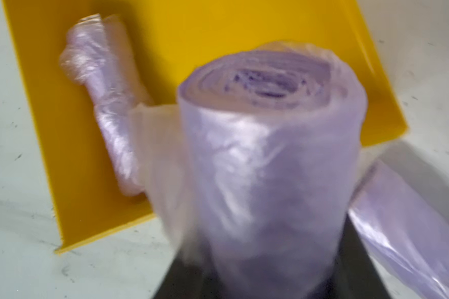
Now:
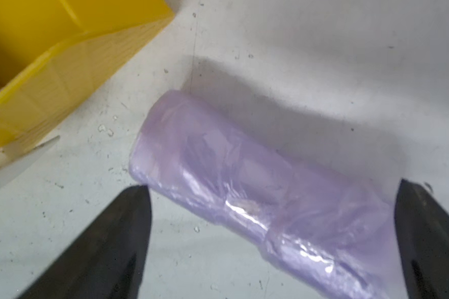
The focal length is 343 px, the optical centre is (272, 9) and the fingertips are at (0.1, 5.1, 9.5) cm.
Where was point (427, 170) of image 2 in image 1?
out of view
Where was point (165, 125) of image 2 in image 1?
[383, 192]
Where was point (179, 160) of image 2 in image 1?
[404, 230]
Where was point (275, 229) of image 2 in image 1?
out of view
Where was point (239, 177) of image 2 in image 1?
[448, 260]
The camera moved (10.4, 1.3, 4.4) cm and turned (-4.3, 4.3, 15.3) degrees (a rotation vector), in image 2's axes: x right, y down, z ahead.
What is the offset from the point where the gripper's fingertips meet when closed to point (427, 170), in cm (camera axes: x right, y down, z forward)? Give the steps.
Match in image 1: out of view, so can't triangulate
Depth ≈ 13.8 cm
Right of the camera ≈ 6.2 cm
Down from the camera ≈ 6.1 cm
Offset = (right, down, depth) - fingertips = (6.2, 6.1, 13.8) - (0.1, 5.1, 9.5) = (6.1, 1.0, 4.3) cm
Would closing now pinch that exact spot? no
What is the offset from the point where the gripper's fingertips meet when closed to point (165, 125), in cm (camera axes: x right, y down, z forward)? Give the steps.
Match in image 1: (383, 192)
Lens distortion: small
Corrected for the turn = (383, 192) rotated by (4.3, -4.3, -15.3) degrees = (391, 126)
Disparity in x = 391 - 165 = 226 px
Pixels from centre = 391 - 272 = 119 px
Depth = (focal length × move right - pixels from centre × move ahead) / disparity = (343 × 10.4 - 119 × 4.4) / 226 = (3567.2 - 523.6) / 226 = 3043.6 / 226 = 13.5 cm
Right of the camera ≈ -4.2 cm
Down from the camera ≈ 4.3 cm
Offset = (right, down, depth) - fingertips = (-4.2, 4.3, 13.5) - (0.1, 5.1, 9.5) = (-4.3, -0.8, 4.0) cm
Would closing now pinch that exact spot? no
